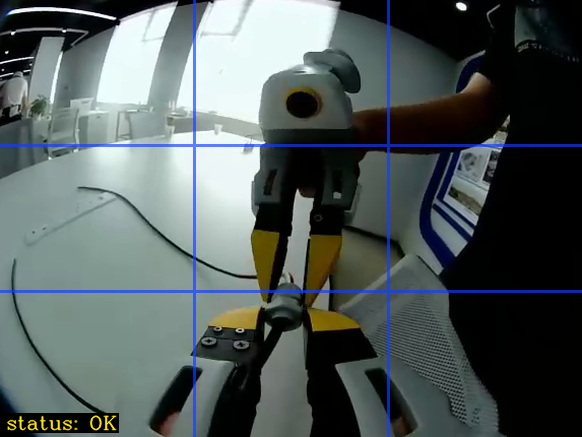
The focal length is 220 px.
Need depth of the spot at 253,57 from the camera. Somewhere near 207.2 centimetres.
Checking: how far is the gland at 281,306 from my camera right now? About 11.4 centimetres.
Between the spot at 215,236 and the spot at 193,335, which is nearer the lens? Going with the spot at 193,335.
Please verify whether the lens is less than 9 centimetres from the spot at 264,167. no
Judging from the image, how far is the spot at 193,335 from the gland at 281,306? I get 20.2 centimetres.
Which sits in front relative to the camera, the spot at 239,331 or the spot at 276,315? That's the spot at 239,331.
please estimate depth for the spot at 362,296 That's 33.2 centimetres.
